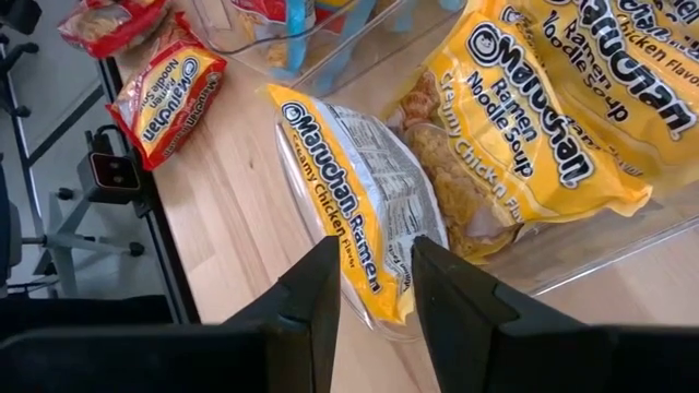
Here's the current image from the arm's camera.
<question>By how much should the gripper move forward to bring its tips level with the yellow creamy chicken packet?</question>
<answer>67 mm</answer>
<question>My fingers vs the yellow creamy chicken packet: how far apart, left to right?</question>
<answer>4 mm left</answer>
